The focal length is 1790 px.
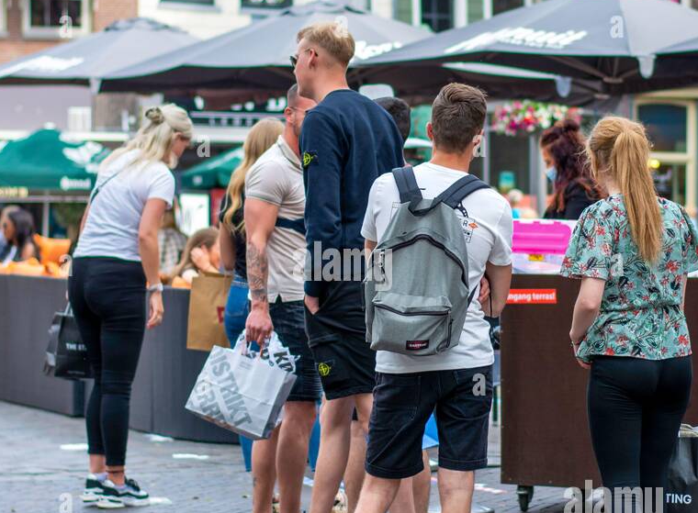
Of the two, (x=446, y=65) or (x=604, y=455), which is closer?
(x=604, y=455)

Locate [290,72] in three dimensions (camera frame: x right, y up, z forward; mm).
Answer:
(-531, 1679, 16367)

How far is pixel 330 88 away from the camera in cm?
663

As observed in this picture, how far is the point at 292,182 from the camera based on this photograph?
7050 millimetres

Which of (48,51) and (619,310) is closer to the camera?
(619,310)

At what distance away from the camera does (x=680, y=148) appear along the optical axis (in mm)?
38642

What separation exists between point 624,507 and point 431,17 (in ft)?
104

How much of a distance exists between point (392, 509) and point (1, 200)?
28.2 m

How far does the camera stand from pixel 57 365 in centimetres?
901

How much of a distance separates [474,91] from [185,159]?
99.0 feet

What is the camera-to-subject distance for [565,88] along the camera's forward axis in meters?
15.8

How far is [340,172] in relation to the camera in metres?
6.39

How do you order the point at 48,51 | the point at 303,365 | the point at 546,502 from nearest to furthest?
the point at 303,365
the point at 546,502
the point at 48,51

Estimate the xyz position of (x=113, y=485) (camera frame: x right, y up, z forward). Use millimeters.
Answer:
(-1149, -1115, 8709)

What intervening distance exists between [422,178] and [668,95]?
107 ft

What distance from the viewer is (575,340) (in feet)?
19.1

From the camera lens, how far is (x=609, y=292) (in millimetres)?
5764

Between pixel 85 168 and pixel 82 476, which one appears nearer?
pixel 82 476

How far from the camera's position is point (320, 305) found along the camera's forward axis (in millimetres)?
6361

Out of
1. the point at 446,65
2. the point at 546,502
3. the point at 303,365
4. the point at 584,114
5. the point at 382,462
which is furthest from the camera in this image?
the point at 584,114

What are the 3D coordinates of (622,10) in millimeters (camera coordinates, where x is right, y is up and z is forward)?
(2068, 1862, 13631)

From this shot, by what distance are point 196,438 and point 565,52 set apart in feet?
13.4

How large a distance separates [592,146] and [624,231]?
1.06ft
